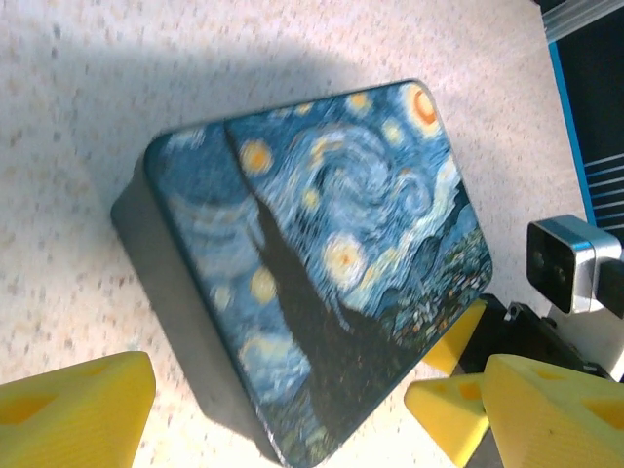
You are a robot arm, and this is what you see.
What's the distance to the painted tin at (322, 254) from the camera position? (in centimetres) 15.1 cm.
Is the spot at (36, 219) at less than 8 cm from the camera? No.
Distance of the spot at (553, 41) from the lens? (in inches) 25.8 in.
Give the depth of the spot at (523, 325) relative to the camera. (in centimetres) 22.4 cm.
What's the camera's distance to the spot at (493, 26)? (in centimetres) 49.1 cm.
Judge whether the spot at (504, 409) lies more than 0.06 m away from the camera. Yes.
